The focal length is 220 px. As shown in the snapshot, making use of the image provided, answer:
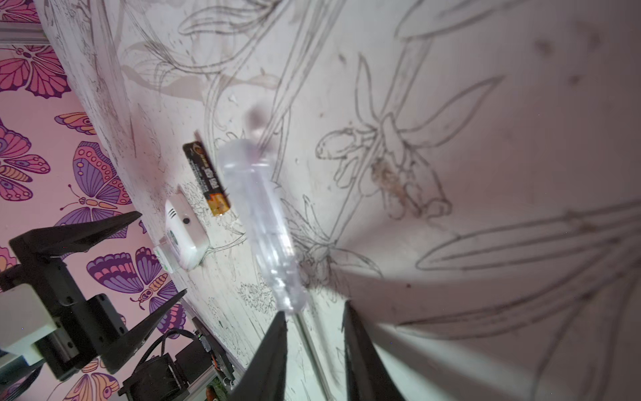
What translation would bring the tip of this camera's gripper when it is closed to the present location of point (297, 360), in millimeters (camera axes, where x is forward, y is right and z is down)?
(71, -12, 63)

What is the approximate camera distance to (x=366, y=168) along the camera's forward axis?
0.208ft

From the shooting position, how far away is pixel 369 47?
2.00 inches

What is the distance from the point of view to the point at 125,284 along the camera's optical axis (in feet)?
2.142

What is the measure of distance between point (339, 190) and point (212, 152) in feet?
0.299

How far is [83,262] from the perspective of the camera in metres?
0.600

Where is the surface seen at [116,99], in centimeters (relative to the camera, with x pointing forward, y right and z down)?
(26.1, -22.9, -10.4)

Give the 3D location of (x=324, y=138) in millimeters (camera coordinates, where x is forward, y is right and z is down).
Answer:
(70, 3, -16)

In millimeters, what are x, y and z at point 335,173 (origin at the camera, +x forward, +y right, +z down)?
(72, 7, -6)

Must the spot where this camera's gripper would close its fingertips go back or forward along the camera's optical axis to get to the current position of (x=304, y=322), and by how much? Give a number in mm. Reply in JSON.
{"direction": "forward", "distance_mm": 36}

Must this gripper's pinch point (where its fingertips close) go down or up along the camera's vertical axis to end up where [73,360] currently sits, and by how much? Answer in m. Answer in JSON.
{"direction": "down", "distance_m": 0.085}

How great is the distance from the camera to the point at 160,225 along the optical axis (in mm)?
400

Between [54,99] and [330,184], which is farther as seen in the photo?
[54,99]

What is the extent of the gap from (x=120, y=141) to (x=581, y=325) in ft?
1.616

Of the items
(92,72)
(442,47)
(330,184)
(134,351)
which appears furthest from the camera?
(92,72)

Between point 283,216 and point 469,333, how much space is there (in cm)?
7.5

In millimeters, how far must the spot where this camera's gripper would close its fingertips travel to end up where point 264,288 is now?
71

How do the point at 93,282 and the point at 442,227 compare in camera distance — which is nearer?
the point at 442,227

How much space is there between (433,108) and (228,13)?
0.076 metres

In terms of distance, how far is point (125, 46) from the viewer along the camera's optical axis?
0.553 feet

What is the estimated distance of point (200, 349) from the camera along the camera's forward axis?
0.478 meters

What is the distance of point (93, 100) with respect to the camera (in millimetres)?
398

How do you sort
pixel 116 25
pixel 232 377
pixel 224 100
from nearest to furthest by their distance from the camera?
pixel 224 100
pixel 116 25
pixel 232 377

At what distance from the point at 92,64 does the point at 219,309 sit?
337 millimetres

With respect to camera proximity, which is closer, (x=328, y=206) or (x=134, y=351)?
(x=328, y=206)

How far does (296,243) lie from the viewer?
0.104m

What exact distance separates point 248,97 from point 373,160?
0.056 m
